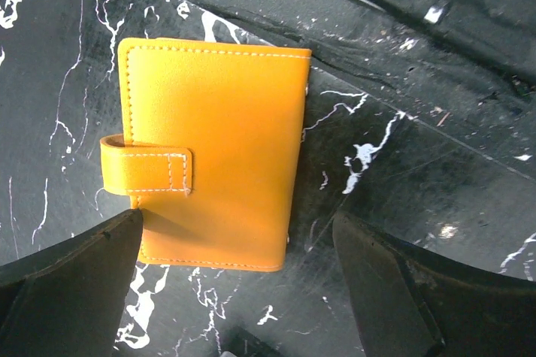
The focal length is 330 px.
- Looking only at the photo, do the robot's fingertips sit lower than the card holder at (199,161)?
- Yes.
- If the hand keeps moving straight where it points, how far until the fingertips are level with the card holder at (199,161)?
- That'd be 1.1 cm.
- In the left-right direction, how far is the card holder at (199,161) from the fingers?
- About 1.5 cm left, I think.
